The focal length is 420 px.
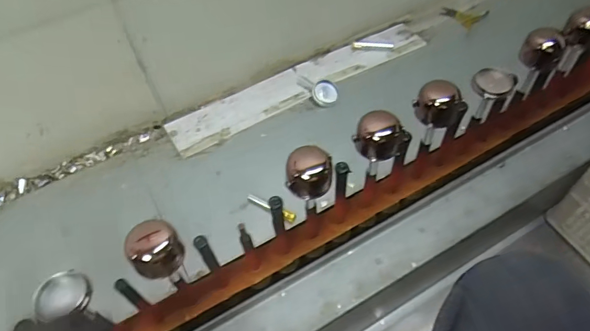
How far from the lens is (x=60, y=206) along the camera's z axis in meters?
0.724

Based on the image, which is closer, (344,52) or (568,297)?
(568,297)

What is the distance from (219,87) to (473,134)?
48.8cm

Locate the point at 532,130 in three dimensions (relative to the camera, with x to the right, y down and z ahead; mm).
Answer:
(440, -64, 759)

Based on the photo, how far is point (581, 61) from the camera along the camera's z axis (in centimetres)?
71.5

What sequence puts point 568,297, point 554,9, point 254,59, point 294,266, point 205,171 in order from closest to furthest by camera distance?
point 568,297 < point 294,266 < point 205,171 < point 254,59 < point 554,9

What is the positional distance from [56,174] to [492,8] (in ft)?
3.257

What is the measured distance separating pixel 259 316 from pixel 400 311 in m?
0.280

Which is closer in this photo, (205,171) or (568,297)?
(568,297)

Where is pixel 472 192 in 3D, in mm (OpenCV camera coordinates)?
(294, 45, 681)

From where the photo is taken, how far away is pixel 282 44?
0.863 meters

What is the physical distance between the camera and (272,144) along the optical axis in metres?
0.767

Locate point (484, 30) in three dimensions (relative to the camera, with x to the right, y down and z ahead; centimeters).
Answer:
(42.6, -30.4, 92.9)

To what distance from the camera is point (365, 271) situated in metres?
0.622

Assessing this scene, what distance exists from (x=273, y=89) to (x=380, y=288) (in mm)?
456

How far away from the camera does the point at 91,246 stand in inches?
26.30

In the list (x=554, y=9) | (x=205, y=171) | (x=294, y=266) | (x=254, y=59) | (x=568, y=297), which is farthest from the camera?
(x=554, y=9)

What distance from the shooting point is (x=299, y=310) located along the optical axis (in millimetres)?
591

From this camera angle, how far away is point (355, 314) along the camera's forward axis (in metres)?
0.733

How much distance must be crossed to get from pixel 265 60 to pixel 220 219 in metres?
0.357

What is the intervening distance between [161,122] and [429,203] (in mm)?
529

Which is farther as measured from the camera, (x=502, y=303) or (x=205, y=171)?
(x=205, y=171)

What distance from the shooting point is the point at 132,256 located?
1.443 feet
